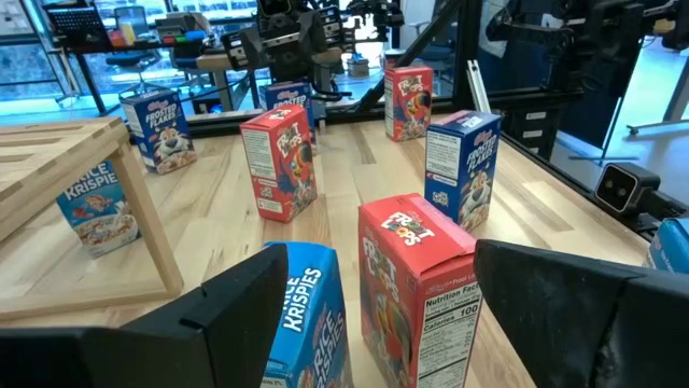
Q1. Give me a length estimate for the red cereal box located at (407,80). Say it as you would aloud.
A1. one hundred twenty-eight millimetres

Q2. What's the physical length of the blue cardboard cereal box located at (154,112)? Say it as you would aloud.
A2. one hundred twenty-nine millimetres

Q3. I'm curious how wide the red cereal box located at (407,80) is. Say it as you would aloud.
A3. eighty-four millimetres

